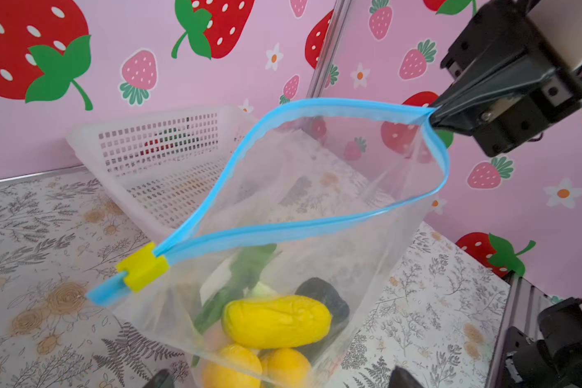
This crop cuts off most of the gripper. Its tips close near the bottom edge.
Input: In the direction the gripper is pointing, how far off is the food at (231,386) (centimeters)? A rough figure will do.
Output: 10 cm in the pointing direction.
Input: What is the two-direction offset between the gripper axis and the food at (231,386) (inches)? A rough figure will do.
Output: Move 2 in to the left and 6 in down.
